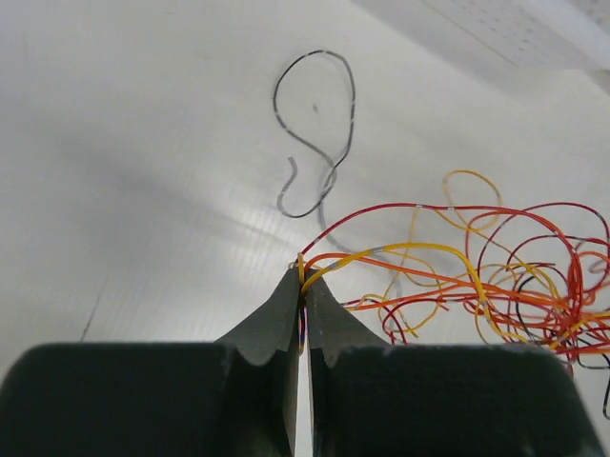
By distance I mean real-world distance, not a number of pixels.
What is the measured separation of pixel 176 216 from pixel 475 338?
295mm

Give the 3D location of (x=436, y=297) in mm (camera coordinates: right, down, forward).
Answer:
(131, 54, 327)

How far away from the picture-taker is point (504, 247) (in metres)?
0.338

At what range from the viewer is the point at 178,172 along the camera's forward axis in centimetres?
25.6

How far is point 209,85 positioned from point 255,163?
0.203 ft

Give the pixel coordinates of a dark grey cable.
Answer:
(319, 143)

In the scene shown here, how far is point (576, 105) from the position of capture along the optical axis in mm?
335

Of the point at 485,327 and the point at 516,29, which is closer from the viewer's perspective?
the point at 516,29

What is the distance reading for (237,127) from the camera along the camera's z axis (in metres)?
0.263

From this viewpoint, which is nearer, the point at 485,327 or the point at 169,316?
the point at 169,316

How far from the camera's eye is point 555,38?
12.46 inches

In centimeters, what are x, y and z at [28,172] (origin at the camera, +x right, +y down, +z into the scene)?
(-16.5, -4.1, 23.2)

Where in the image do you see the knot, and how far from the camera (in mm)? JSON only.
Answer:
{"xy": [519, 287], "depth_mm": 350}

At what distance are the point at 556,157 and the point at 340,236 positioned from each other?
233mm

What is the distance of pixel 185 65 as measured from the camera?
248 mm

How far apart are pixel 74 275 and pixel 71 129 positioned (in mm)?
96

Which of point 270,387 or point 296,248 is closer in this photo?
point 270,387

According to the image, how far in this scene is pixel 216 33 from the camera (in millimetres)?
251

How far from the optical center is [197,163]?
258 mm
